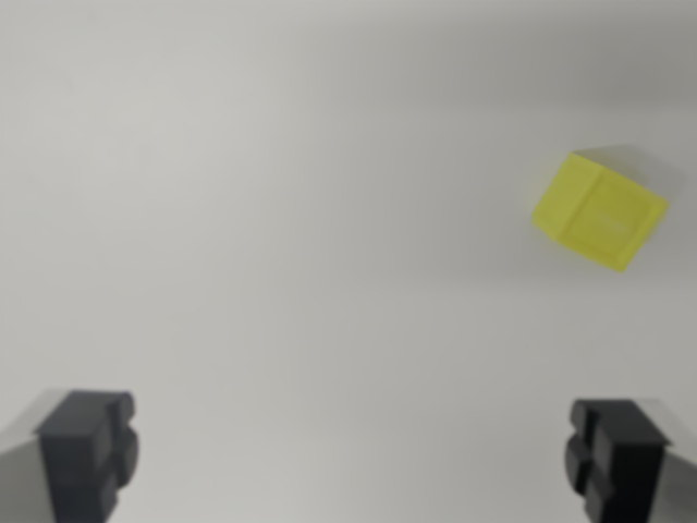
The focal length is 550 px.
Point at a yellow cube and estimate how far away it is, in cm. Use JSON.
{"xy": [599, 213], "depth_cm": 35.2}
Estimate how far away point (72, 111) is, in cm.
38.3
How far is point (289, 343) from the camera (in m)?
0.441
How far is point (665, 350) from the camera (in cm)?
44.5
